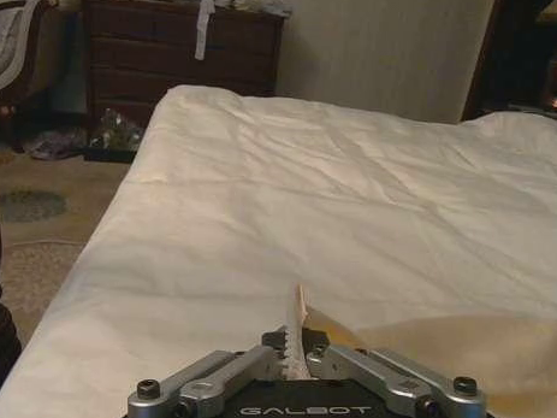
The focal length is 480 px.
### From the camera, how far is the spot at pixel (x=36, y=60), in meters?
~2.590 meters

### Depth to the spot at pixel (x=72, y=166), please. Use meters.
~2.604 meters

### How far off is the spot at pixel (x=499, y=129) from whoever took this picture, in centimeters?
~168.0 centimeters

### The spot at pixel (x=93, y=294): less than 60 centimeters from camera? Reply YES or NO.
YES

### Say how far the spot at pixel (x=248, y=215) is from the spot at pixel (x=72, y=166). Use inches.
~89.0 inches

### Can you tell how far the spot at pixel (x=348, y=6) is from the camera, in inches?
~134.9 inches

